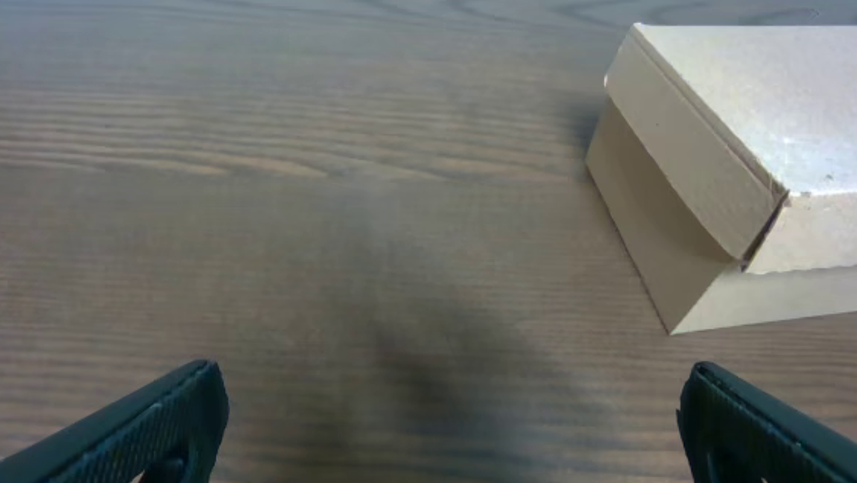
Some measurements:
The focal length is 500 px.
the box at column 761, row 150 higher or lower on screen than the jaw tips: Higher
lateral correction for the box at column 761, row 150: Right
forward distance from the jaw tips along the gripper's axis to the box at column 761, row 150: 11 centimetres
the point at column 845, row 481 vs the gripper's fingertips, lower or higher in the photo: Lower
